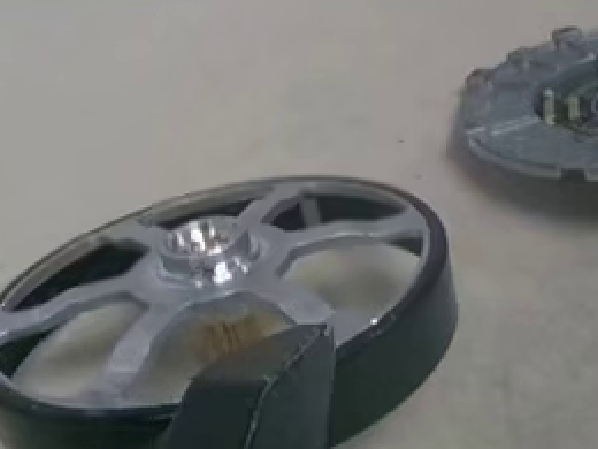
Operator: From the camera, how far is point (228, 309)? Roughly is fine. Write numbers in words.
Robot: One hundred sixty-seven millimetres.
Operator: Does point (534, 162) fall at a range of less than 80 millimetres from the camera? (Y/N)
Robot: N.
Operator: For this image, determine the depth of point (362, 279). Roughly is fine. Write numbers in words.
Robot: One hundred ninety-seven millimetres.
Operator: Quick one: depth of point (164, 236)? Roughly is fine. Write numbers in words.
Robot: One hundred eighty-two millimetres.
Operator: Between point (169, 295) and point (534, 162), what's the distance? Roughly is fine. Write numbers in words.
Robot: Eighty-four millimetres.
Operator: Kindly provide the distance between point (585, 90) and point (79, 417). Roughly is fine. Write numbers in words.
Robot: One hundred fifty-three millimetres.
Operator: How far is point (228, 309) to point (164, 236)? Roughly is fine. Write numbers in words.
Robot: Twenty-four millimetres.
